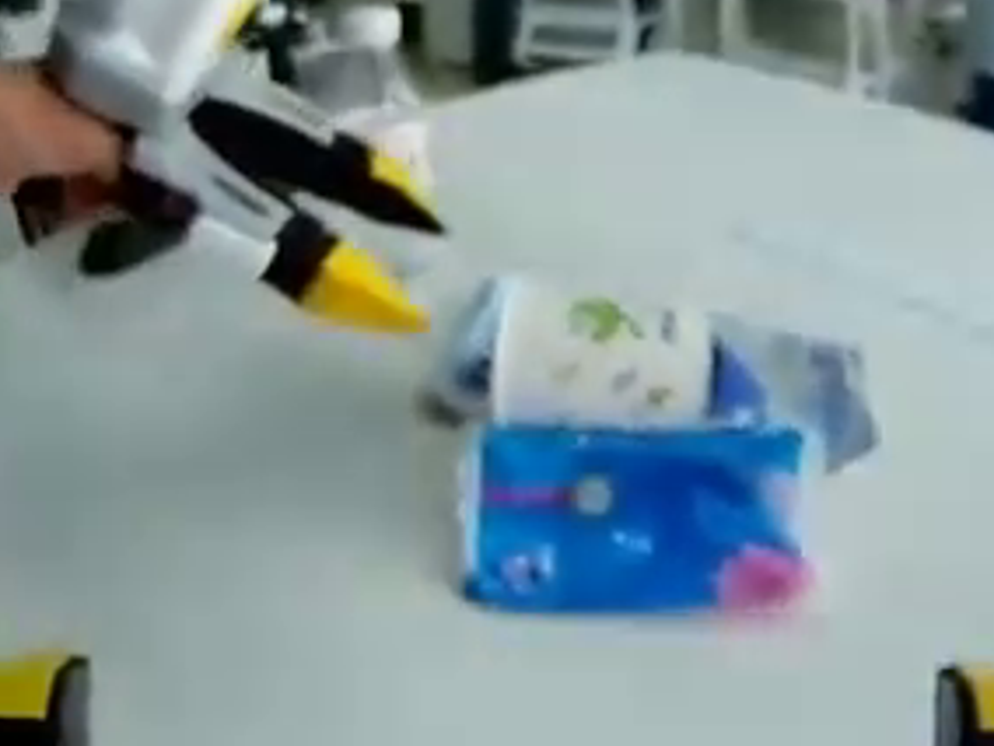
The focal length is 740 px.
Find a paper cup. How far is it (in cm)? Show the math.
Location: (586, 358)
Endpoints: (498, 351), (712, 358)
Size in pixels = sqrt((712 - 498)^2 + (358 - 351)^2) = 214 px
Actual size ≈ 8.2 cm
Distance from the camera = focal length * actual size / size in pixels = 740 * 8.2 / 214 = 28.4 cm
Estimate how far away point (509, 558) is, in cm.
27.6
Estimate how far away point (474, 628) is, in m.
0.259
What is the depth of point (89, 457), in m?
0.338
